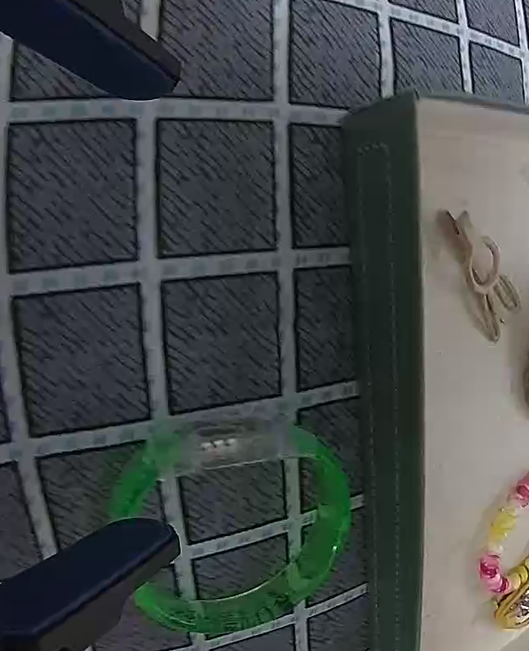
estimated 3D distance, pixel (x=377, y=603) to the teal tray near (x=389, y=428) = 8.2 centimeters
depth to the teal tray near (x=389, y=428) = 14.4 centimeters
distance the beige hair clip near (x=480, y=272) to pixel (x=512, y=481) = 10.2 centimeters
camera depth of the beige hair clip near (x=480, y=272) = 16.8 centimeters
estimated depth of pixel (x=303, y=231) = 14.5 centimeters
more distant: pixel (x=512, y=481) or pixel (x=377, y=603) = Pixel (x=512, y=481)
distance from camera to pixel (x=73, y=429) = 12.6 centimeters
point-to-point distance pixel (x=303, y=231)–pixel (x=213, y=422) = 6.1 centimeters
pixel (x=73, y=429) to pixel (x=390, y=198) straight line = 10.4 centimeters
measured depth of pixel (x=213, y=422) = 14.2 centimeters
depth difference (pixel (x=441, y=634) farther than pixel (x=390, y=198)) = 7.5 centimeters
